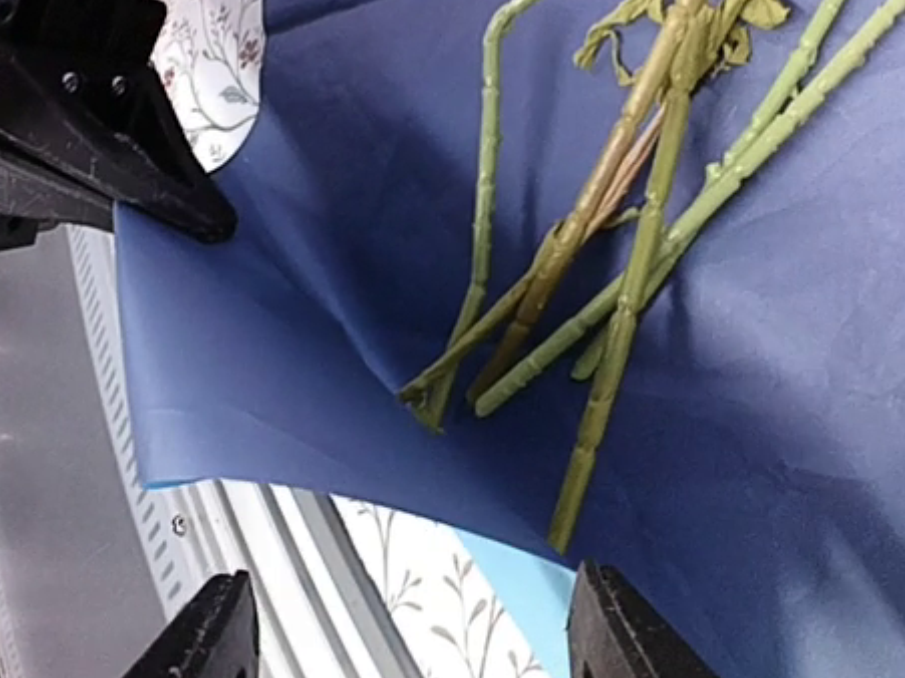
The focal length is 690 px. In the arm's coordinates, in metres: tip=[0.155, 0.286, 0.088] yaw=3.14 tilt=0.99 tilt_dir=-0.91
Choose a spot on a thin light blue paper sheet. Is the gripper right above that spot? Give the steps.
Thin light blue paper sheet: pixel (815, 490)
Going straight down, the gripper lands at: (642, 533)
Offset right in the image ≈ 0.043 m
Offset up in the image ≈ 0.007 m
Image right, in the arm's axes = (cos(yaw), sin(yaw)) = (cos(3.14), sin(3.14)) = (-1.000, 0.002)
Image up, in the arm's axes = (-sin(yaw), cos(yaw)) = (-0.002, -1.000)
Move = offset right × image right + offset up × image up = 0.043 × (-1.000, 0.002) + 0.007 × (-0.002, -1.000) = (-0.043, -0.007) m
Target = tip + move = (0.155, 0.286) + (-0.043, -0.007) = (0.112, 0.279) m
Distance to move = √((-0.043)² + (-0.007)²) = 0.044 m
Lined up (within 0.02 m)? 0.044 ≥ 0.02, so no
